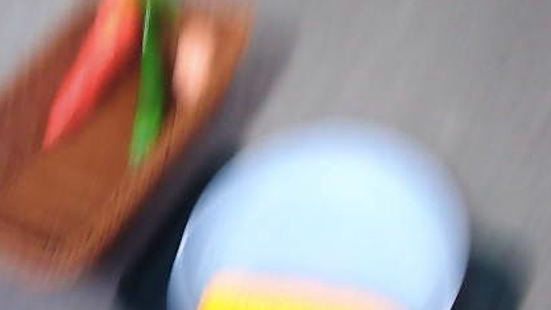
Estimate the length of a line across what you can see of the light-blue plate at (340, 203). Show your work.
Physical size ≈ 19.4 cm
Edges: (188, 223), (456, 292)
Apparent size = sqrt((456 - 188)^2 + (292 - 223)^2) = 277 px
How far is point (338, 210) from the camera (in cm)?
46.8
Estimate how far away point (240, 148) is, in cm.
54.1
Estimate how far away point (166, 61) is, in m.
0.567
